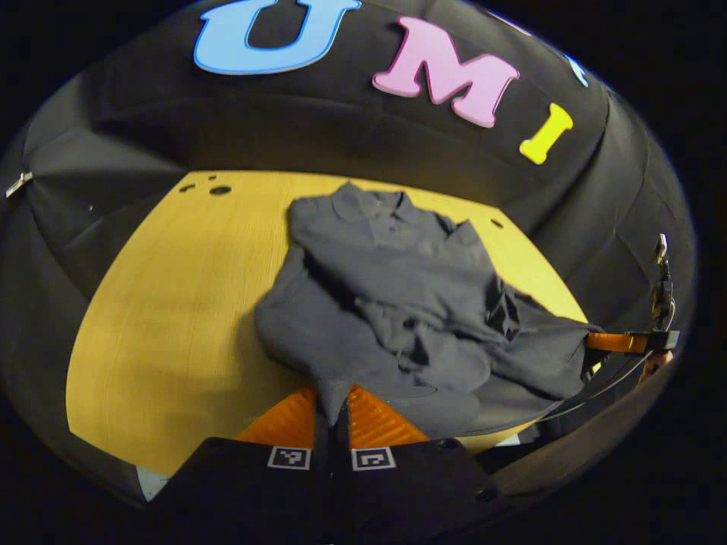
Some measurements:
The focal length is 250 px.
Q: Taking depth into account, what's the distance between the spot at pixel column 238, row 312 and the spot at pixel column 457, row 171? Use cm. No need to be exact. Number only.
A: 68
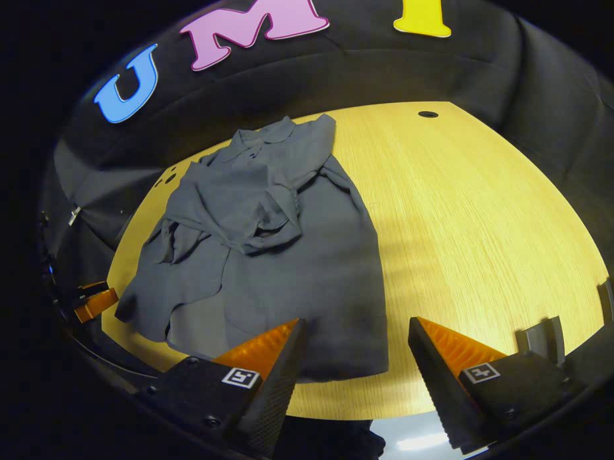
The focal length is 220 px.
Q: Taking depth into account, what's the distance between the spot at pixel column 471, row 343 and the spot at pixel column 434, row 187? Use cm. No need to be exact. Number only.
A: 23
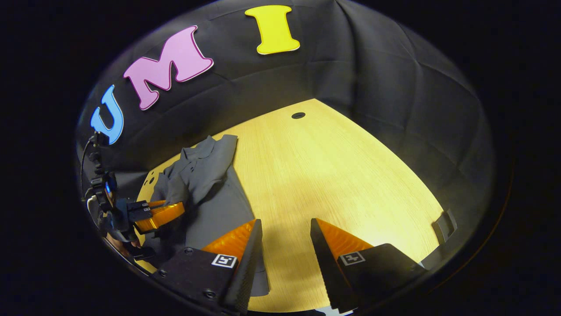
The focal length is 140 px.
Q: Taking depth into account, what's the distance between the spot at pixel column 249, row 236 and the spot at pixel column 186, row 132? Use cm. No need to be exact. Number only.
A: 62
